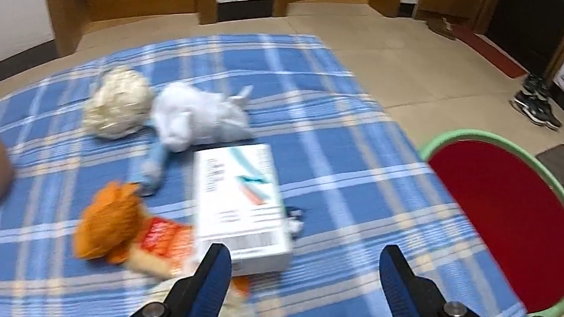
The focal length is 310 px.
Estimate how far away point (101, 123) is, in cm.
21.6
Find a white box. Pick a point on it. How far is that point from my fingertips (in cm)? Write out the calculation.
Where the fingertips would meet: at (308, 250), depth ≈ 13.1 cm
White box: at (236, 188), depth ≈ 17.7 cm
Ahead = object depth - fingertip depth = 17.7 - 13.1 = 4.6 cm
Right of the fingertips ≈ -4.2 cm
Down from the fingertips ≈ -2.4 cm
Distance = √(ahead² + right² + down²) = √(4.6² + (-4.2)² + (-2.4)²) = 6.7 cm
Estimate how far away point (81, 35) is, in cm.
141.6
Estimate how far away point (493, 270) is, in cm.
20.5
